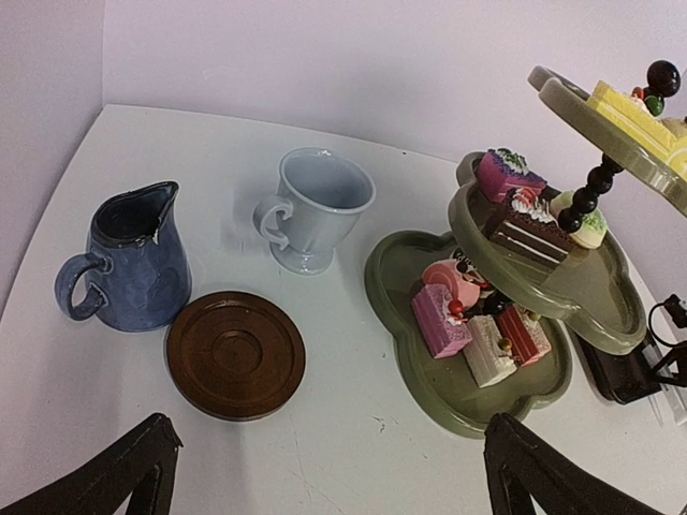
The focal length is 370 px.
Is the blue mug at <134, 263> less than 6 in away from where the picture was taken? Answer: No.
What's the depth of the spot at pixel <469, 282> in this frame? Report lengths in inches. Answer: ~13.6 in.
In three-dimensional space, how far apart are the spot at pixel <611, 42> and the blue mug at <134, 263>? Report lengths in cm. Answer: ~83.8 cm.
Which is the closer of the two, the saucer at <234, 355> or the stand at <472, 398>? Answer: The saucer.
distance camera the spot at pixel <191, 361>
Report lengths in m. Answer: ~0.252 m.
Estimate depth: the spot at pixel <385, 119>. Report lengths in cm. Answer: ~58.0 cm.
